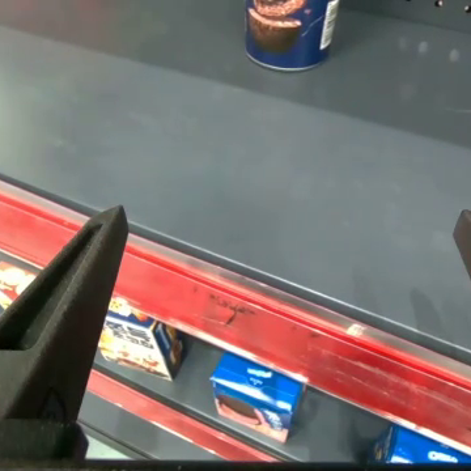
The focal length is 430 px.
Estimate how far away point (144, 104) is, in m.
0.310
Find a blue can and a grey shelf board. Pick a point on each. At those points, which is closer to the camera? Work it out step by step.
Blue can: pixel (289, 25), depth ≈ 31.1 cm
Grey shelf board: pixel (310, 172), depth ≈ 27.6 cm
Comparison: 27.6 < 31.1
Closer: grey shelf board
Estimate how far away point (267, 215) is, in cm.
25.4
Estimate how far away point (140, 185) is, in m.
0.265
